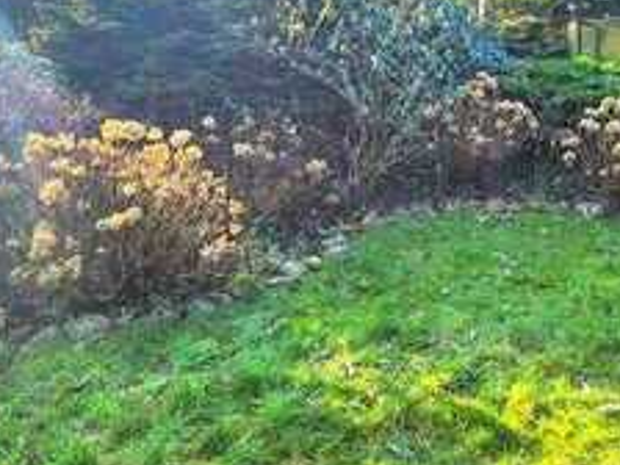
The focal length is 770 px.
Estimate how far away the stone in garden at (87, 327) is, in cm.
352.6
